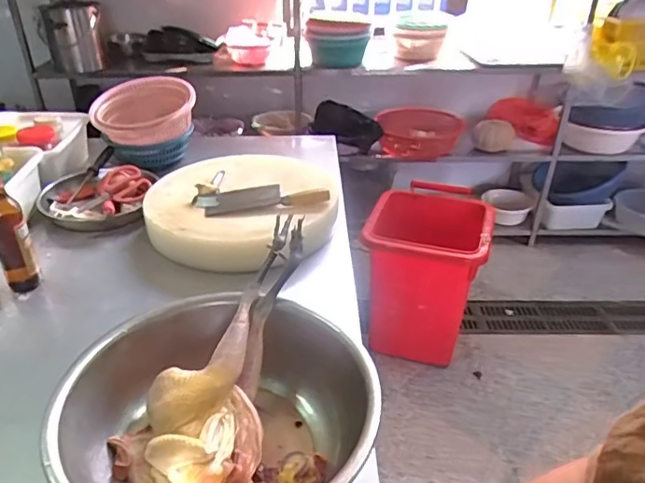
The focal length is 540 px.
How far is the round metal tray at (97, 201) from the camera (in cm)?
132.5
